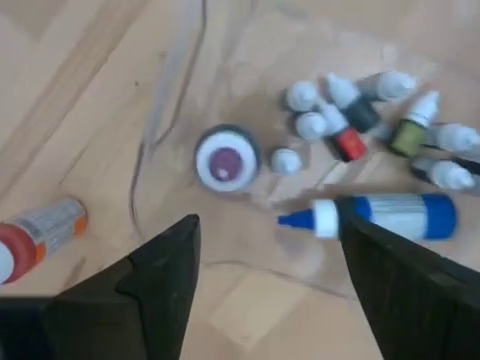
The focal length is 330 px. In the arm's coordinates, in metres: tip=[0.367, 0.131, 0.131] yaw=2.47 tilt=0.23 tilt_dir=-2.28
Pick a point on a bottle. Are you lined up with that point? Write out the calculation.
Bottle: pixel (17, 243)
Going straight down, the gripper lands at: (247, 179)
Gap right in the picture ≈ -0.133 m
Gap up in the picture ≈ -0.028 m
Picture right, in the arm's axes = (cos(yaw), sin(yaw)) = (cos(2.47), sin(2.47)) = (-0.783, 0.622)
Picture up, in the arm's axes = (-sin(yaw), cos(yaw)) = (-0.622, -0.783)
Move = gap right * picture right + gap up * picture up = -0.133 * (-0.783, 0.622) + (-0.028) * (-0.622, -0.783) = (0.122, -0.061) m
Goal = tip + move = (0.367, 0.131) + (0.122, -0.061) = (0.489, 0.070) m
Distance to move = sqrt(0.122^2 + (-0.061)^2) = 0.136 m
Lined up (within 0.02 m)? 0.136 >= 0.02, so no
